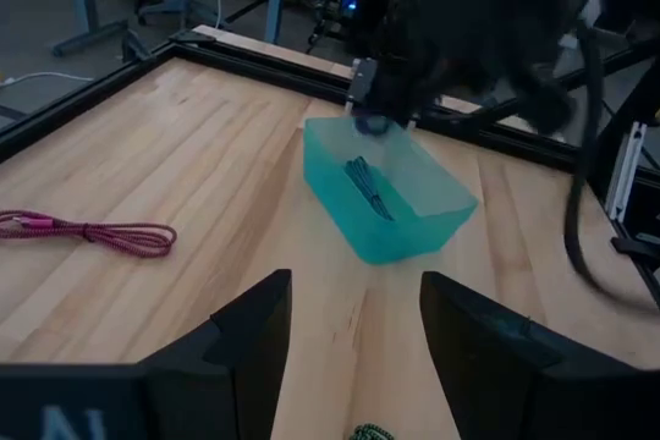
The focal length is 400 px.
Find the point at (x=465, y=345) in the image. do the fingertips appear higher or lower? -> In the image, the fingertips appear higher than the point at (x=465, y=345).
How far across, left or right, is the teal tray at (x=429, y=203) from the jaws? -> Probably 11.1 centimetres to the right.
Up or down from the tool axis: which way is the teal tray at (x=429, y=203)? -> It's down.
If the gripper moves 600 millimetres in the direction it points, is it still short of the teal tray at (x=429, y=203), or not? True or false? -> false
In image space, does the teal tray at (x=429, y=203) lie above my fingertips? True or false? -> True.
